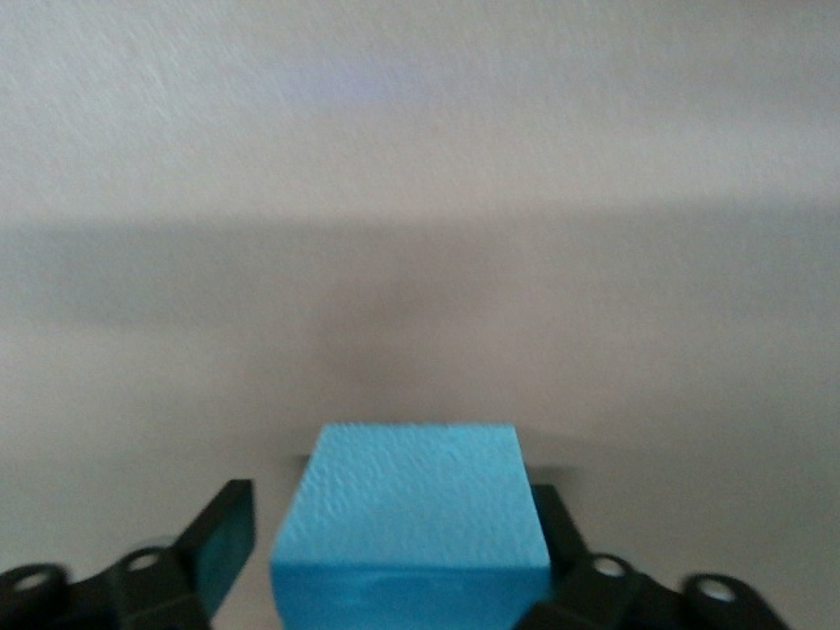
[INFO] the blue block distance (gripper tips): 51 mm
